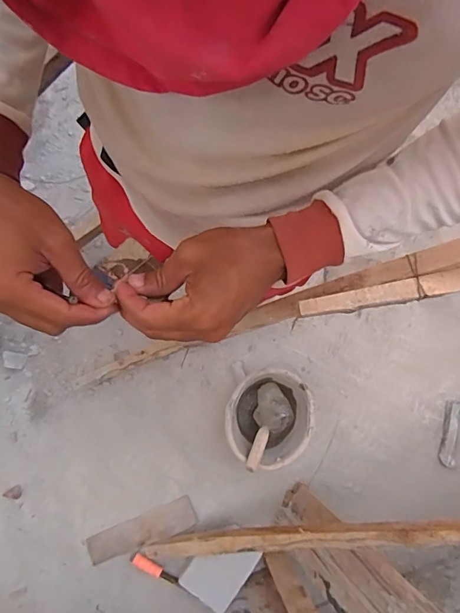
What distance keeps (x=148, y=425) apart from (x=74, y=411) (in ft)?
0.722

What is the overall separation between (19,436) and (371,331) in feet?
3.611

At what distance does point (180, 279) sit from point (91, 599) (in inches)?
48.56

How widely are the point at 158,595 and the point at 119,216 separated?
41.67 inches

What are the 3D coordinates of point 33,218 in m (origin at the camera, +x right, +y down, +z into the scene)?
(-0.144, -0.064, 0.326)

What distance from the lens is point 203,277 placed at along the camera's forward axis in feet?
1.100

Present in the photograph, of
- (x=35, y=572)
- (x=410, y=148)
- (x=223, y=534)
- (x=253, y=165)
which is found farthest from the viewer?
(x=35, y=572)

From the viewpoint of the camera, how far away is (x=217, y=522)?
50.13 inches

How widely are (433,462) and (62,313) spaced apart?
128.9cm

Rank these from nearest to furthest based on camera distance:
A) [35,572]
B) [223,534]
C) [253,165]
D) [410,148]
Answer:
1. [253,165]
2. [410,148]
3. [223,534]
4. [35,572]

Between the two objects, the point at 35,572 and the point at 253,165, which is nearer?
the point at 253,165

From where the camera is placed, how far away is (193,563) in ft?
3.927

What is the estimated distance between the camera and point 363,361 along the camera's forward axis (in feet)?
4.517

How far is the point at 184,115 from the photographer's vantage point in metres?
0.325

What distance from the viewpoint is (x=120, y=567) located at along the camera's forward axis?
1.233m

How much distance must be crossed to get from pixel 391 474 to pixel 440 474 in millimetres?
146

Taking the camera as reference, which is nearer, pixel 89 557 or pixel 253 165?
pixel 253 165

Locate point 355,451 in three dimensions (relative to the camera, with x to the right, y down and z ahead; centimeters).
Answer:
(36.4, 42.1, 129.8)

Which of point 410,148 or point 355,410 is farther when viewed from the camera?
point 355,410

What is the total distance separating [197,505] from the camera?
4.225 ft

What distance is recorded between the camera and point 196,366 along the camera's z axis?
136.3 centimetres

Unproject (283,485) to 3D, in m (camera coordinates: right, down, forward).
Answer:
(0.154, 0.520, 1.294)

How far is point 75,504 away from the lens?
129.3 centimetres
